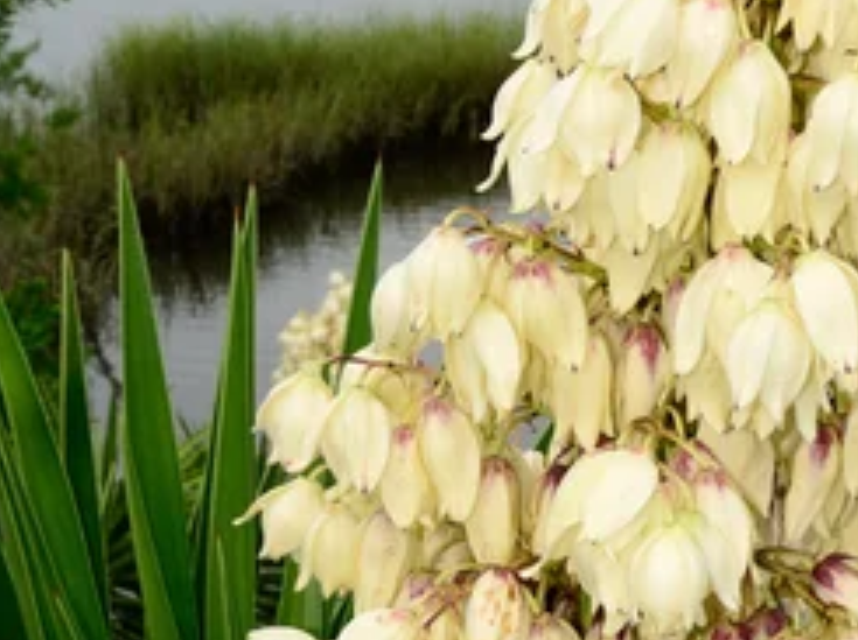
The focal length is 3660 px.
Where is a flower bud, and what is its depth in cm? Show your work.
Pixel: (450, 456)
Edges: (439, 396), (460, 519)
Apparent span = sqrt((460 - 439)^2 + (519 - 396)^2) = 125 px
Actual span ≈ 4.3 cm
Depth = focal length * actual span / apparent span = 3660 * 4.3 / 125 = 125.9 cm
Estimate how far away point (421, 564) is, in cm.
132.7
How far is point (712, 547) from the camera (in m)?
1.223
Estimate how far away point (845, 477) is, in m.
1.290
